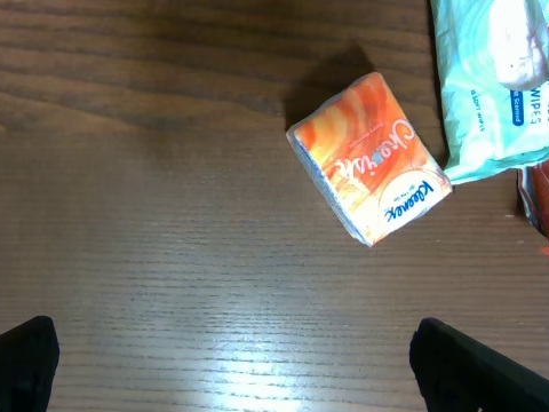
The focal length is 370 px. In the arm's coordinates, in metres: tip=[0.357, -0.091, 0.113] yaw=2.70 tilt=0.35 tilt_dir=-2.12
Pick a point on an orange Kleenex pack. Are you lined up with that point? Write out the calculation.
Orange Kleenex pack: pixel (382, 182)
Spot straight below the gripper: (224, 242)
Offset right in the image ≈ 0.076 m
Offset up in the image ≈ 0.037 m
Image right, in the arm's axes = (cos(yaw), sin(yaw)) = (cos(2.70), sin(2.70)) = (-0.904, 0.427)
Image up, in the arm's axes = (-sin(yaw), cos(yaw)) = (-0.427, -0.904)
Move = offset right × image right + offset up × image up = 0.076 × (-0.904, 0.427) + 0.037 × (-0.427, -0.904) = (-0.085, -0.001) m
Target = tip + move = (0.357, -0.091) + (-0.085, -0.001) = (0.272, -0.092) m
Distance to move = √((-0.085)² + (-0.001)²) = 0.085 m
Lined up (within 0.02 m)? 0.085 ≥ 0.02, so no
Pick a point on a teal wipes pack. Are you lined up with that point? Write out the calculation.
Teal wipes pack: pixel (511, 127)
Spot straight below the gripper: (224, 242)
Offset right in the image ≈ 0.139 m
Offset up in the image ≈ 0.064 m
Image right, in the arm's axes = (cos(yaw), sin(yaw)) = (cos(2.70), sin(2.70)) = (-0.904, 0.427)
Image up, in the arm's axes = (-sin(yaw), cos(yaw)) = (-0.427, -0.904)
Move = offset right × image right + offset up × image up = 0.139 × (-0.904, 0.427) + 0.064 × (-0.427, -0.904) = (-0.153, 0.001) m
Target = tip + move = (0.357, -0.091) + (-0.153, 0.001) = (0.204, -0.090) m
Distance to move = √((-0.153)² + 0.001²) = 0.153 m
Lined up (within 0.02 m)? 0.153 ≥ 0.02, so no
